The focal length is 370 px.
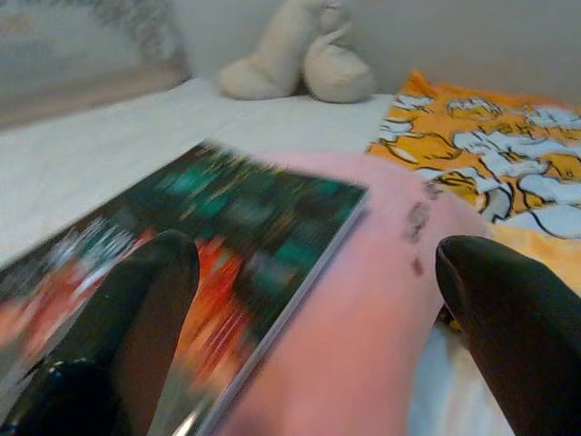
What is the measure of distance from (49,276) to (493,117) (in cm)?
91.7

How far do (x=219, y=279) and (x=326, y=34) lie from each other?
1018 mm

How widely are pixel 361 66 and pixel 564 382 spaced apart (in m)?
1.06

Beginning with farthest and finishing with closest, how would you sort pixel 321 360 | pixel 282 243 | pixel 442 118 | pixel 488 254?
pixel 442 118, pixel 282 243, pixel 321 360, pixel 488 254

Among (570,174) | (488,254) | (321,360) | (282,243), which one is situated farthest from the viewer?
(570,174)

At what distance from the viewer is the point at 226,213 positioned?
0.749 feet

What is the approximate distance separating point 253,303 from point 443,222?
6.20 inches

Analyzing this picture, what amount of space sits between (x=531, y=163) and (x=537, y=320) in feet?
2.14

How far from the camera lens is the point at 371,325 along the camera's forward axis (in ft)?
0.55

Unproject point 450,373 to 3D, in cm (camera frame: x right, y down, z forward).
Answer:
(11.4, 11.2, 26.1)

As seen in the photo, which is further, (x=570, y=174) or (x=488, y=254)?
(x=570, y=174)

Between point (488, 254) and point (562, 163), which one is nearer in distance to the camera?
point (488, 254)

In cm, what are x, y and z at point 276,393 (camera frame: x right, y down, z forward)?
(-0.5, 6.9, 14.2)

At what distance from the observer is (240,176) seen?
0.26 m

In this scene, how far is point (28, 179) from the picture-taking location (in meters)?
0.60

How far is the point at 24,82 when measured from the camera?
894 millimetres

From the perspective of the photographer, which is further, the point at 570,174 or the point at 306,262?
the point at 570,174

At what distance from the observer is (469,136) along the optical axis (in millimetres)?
731

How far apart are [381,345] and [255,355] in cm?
5.5

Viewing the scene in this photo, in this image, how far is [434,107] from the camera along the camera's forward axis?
92.0 cm

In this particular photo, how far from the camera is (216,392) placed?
0.14 meters

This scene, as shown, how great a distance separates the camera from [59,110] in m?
0.95

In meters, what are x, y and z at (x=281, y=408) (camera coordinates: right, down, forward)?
(-0.003, 0.073, 0.139)
